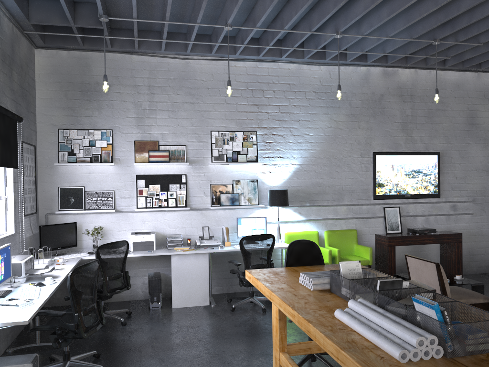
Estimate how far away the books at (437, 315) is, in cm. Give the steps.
Opposite edges: (411, 296), (452, 345)
True span ≈ 30.3 cm
Span in pixels = √((452 - 411)² + (345 - 296)²) = 64 px
Focal length ≈ 420 px
Depth = focal length × true span / span in pixels = 420 × 30.3 / 64 = 198.8 cm
